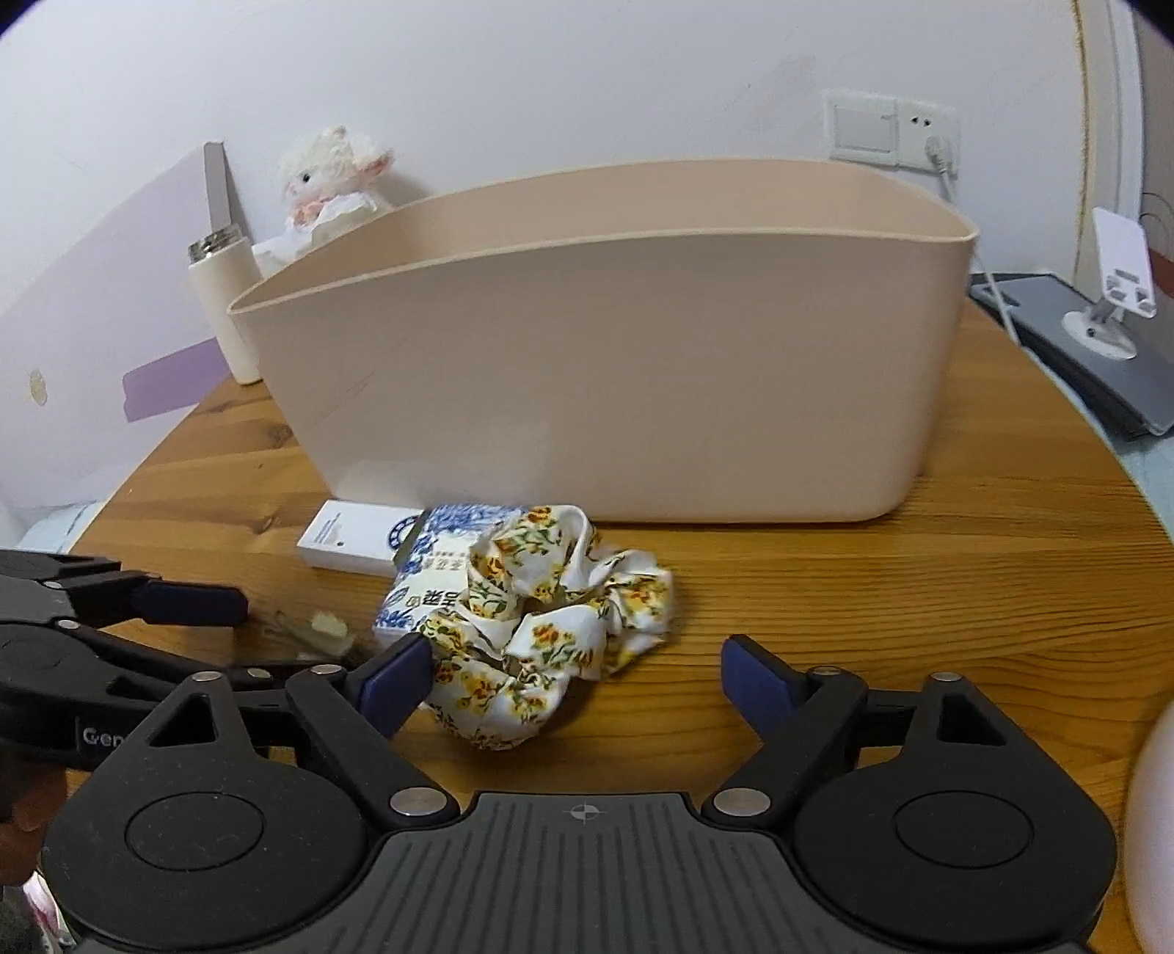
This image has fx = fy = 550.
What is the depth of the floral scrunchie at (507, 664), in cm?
16.0
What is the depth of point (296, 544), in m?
0.25
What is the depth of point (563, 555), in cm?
15.7
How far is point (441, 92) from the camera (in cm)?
48.5
